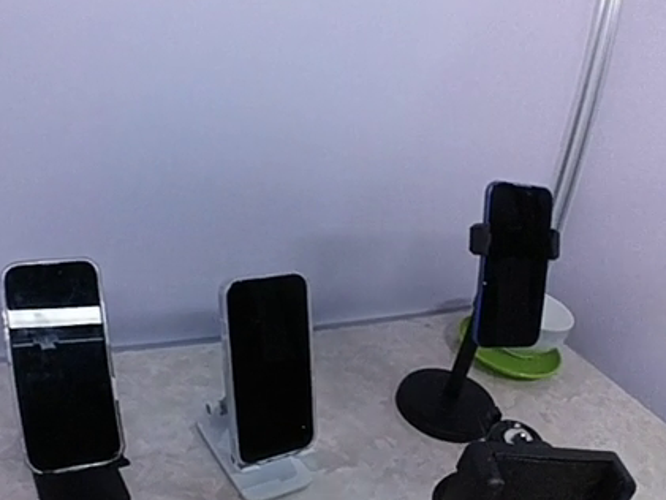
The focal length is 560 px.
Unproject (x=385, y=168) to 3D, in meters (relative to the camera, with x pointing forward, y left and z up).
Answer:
(0.679, -0.064, 0.100)

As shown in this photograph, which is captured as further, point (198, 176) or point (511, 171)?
point (511, 171)

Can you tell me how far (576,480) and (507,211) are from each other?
1.007ft

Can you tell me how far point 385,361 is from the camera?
2.139ft

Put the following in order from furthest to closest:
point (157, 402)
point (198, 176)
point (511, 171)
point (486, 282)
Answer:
point (511, 171)
point (198, 176)
point (157, 402)
point (486, 282)

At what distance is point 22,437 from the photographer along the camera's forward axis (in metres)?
0.327

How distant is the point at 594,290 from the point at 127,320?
2.248 ft

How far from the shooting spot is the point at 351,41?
23.05 inches

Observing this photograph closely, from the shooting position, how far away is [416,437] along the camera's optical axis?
534 millimetres

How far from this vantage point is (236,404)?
40.3 centimetres

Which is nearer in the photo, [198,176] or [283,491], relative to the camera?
[283,491]

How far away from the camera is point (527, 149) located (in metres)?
0.793

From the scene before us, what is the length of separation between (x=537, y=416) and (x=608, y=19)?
59.5 centimetres

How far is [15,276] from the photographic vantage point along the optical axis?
0.345 m

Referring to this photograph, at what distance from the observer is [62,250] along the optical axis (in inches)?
20.58

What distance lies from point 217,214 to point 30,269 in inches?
10.37

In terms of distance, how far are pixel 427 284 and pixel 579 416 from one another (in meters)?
0.291

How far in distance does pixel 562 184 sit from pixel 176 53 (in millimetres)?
628

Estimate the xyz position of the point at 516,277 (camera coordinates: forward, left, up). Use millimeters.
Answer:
(480, -163, -24)

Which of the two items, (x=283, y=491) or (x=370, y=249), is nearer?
(x=283, y=491)

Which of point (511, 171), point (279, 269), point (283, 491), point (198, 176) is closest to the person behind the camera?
point (283, 491)

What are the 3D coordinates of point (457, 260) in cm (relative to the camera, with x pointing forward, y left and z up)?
(81.4, -18.5, -1.4)

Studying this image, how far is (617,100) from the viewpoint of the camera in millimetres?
766
